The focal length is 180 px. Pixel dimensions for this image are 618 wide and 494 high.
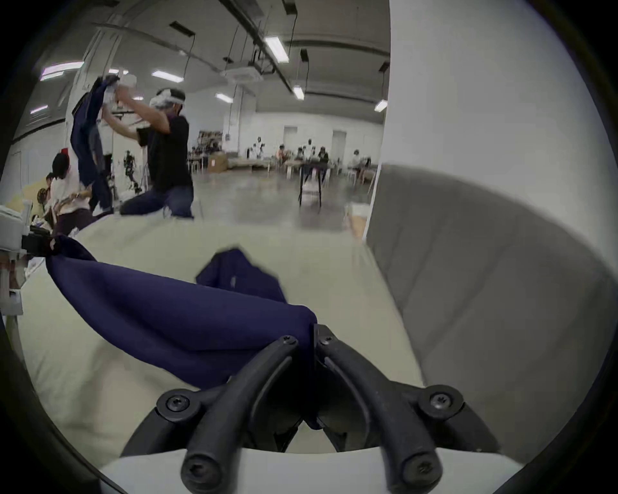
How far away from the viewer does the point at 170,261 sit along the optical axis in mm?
531

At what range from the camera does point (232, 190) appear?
12.056 ft

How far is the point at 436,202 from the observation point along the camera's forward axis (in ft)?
1.086

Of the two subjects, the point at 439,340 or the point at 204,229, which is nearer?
the point at 439,340

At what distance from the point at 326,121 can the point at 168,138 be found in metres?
8.187

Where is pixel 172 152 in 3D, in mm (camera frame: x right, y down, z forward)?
(-951, -661, 926)

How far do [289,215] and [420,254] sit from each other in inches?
87.48

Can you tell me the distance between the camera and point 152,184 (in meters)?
1.001

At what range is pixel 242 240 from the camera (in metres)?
0.727

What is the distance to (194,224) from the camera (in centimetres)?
83.0

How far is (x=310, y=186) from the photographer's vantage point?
9.301ft

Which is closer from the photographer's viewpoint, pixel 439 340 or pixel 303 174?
pixel 439 340

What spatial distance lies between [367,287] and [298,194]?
3429mm

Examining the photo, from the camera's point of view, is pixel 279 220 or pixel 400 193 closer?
pixel 400 193

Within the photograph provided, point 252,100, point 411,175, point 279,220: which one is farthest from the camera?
point 252,100

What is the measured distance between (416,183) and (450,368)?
17.30 inches

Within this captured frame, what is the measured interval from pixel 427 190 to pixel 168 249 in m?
0.886

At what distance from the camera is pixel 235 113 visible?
6.858 m

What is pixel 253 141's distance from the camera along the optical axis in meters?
7.528

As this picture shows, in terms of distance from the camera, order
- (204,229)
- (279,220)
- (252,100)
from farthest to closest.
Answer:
(252,100) > (279,220) > (204,229)

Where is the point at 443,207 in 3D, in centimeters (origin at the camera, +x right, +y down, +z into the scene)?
(28.0, -8.2, 30.9)

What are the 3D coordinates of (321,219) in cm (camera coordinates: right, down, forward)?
(16.2, -38.4, 245.4)

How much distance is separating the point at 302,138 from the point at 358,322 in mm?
8787
